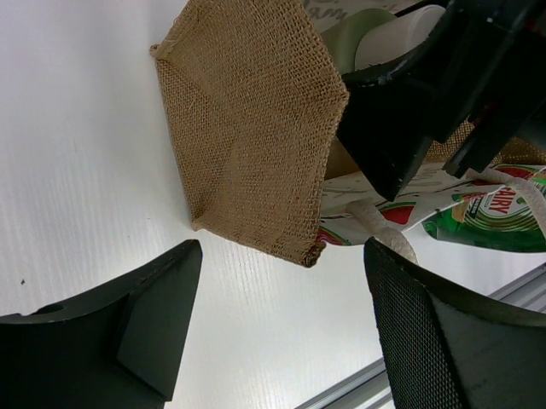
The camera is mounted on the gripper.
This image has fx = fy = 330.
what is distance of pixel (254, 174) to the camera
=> 17.3 centimeters
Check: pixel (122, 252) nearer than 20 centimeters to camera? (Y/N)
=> N
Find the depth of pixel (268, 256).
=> 30.3 centimeters
